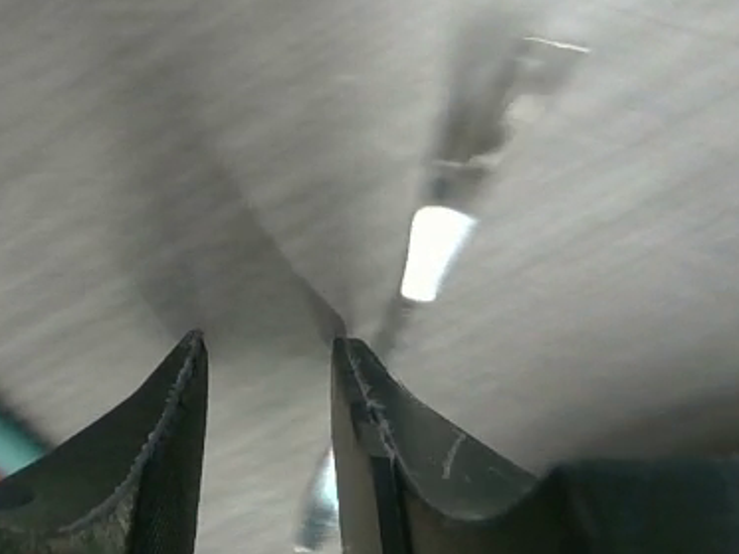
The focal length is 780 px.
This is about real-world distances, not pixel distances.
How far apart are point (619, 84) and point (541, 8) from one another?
20 millimetres

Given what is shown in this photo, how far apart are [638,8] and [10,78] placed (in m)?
0.10

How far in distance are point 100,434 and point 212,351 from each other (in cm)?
5.8

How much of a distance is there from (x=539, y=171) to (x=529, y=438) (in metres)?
0.07

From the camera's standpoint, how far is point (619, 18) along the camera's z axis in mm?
126

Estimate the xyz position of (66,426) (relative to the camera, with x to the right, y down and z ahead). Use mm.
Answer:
(-62, 31, 155)

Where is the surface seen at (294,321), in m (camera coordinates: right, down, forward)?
(-0.015, 0.008, 0.149)

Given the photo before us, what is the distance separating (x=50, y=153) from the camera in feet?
0.40

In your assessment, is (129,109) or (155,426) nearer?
(155,426)

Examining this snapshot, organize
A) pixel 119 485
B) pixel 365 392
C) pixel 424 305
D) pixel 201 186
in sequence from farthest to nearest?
pixel 424 305 → pixel 201 186 → pixel 365 392 → pixel 119 485

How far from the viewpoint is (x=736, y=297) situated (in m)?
0.16

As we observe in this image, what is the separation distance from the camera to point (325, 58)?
4.80 inches

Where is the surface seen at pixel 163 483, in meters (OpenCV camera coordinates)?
(-0.022, 0.022, 0.084)

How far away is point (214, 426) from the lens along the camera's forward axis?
161 millimetres

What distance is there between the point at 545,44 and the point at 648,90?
0.02 metres

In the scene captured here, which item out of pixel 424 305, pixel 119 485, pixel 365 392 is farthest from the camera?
pixel 424 305

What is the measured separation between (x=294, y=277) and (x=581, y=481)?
109 millimetres

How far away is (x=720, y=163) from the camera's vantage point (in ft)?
0.47

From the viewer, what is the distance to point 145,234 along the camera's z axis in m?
0.13

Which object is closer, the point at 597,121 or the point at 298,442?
the point at 597,121

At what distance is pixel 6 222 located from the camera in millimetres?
129

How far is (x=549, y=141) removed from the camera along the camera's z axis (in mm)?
136
